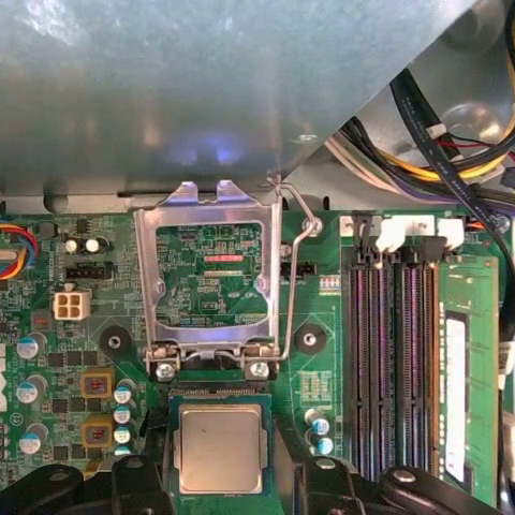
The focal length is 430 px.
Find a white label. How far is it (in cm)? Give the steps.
Location: (456, 327)
Opposite edges: (455, 320), (455, 477)
Size in the image = 477 - 320 = 157 px
Actual size: about 5.4 cm
Depth = focal length * actual size / size in the image = 430 * 5.4 / 157 = 14.8 cm
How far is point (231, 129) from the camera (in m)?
0.089
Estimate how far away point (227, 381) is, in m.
0.159
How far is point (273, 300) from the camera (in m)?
0.151
